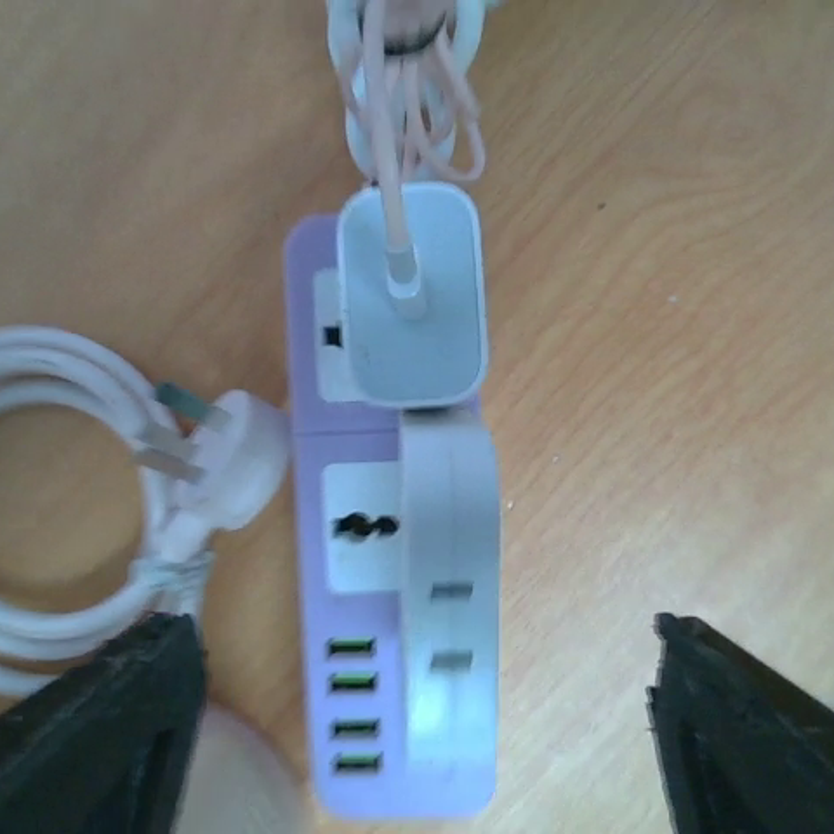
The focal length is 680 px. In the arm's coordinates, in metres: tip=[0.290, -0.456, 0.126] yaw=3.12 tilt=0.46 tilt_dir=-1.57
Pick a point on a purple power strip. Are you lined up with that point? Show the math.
Purple power strip: pixel (362, 786)
Going straight down, the gripper lands at: (427, 612)
Gap right in the picture ≈ -0.018 m
Gap up in the picture ≈ -0.063 m
Picture right, in the arm's axes = (cos(yaw), sin(yaw)) = (cos(3.12), sin(3.12)) = (-1.000, 0.022)
Picture up, in the arm's axes = (-sin(yaw), cos(yaw)) = (-0.022, -1.000)
Move = gap right · picture right + gap up · picture up = -0.018 · (-1.000, 0.022) + (-0.063) · (-0.022, -1.000) = (0.019, 0.063) m
Target = tip + move = (0.290, -0.456) + (0.019, 0.063) = (0.309, -0.393) m
Length of the move = √(0.019² + 0.063²) = 0.066 m
Lined up (within 0.02 m)? 0.066 ≥ 0.02, so no
